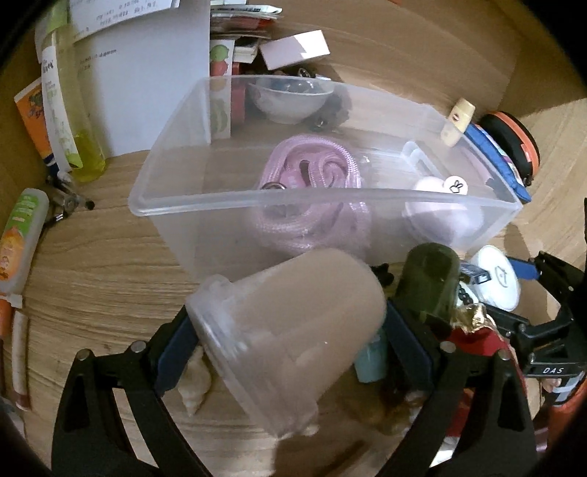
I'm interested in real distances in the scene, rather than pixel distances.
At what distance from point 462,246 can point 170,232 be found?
216 mm

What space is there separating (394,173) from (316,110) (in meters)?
0.108

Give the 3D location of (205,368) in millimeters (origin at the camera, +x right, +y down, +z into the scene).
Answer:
(-46, 68, 97)

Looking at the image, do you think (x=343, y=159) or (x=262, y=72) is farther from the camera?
(x=262, y=72)

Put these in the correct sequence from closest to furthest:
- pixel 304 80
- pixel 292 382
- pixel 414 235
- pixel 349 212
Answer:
1. pixel 292 382
2. pixel 349 212
3. pixel 414 235
4. pixel 304 80

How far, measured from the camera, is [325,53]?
0.608 feet

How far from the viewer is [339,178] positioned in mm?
165

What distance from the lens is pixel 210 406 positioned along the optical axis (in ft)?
0.286

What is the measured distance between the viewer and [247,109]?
0.192 metres

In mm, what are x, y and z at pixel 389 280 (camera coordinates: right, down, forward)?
(64, 29, 139)

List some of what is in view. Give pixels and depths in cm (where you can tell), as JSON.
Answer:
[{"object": "pink cord", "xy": [311, 173]}, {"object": "clear bin", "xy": [205, 204]}, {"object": "frosted cup", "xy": [290, 330], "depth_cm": 7.5}]

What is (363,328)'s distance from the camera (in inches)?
3.39

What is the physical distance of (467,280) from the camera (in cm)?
12.0

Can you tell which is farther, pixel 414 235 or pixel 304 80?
pixel 304 80

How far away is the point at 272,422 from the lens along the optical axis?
6.1cm

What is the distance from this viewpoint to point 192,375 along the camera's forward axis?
0.301 ft

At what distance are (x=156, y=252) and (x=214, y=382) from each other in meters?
0.092

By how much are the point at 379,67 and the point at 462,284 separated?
1.053ft
